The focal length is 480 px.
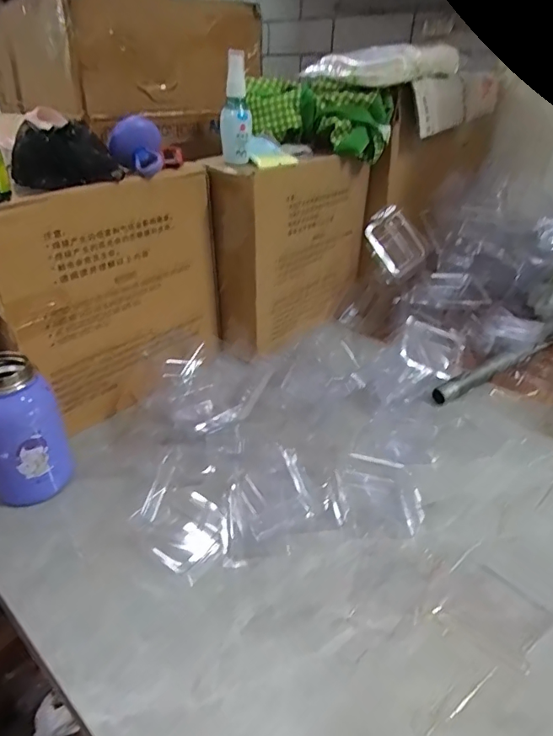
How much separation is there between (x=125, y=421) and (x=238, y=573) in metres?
0.263

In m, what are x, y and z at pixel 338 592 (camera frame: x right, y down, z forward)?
(0.052, 0.189, 0.405)

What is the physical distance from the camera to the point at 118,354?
0.599m

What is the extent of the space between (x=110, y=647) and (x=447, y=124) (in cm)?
84.6

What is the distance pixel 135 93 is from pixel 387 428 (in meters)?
0.632

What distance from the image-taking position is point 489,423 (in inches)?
24.16

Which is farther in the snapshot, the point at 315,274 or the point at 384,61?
the point at 315,274

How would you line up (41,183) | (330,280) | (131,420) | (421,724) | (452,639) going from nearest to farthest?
(421,724), (452,639), (41,183), (131,420), (330,280)

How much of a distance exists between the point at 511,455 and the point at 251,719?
0.402m

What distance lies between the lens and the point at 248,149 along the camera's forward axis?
2.118 ft

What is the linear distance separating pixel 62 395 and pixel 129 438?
90mm

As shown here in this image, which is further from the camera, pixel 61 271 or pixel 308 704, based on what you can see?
pixel 61 271

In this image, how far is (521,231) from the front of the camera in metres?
0.797

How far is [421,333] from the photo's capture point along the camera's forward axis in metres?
0.685

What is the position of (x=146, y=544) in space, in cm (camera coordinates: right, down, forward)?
(-11.9, 16.2, 44.1)

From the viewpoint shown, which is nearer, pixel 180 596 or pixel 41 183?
pixel 180 596

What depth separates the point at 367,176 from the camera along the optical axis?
0.773 m

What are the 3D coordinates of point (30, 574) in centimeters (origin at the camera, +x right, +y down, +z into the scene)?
(-21.4, 18.0, 42.0)

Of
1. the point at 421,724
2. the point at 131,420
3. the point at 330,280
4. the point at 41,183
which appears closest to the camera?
the point at 421,724

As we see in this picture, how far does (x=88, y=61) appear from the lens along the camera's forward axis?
0.680 metres

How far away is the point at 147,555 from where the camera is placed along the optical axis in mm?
432

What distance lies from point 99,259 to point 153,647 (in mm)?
387

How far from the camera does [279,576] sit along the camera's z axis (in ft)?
1.377
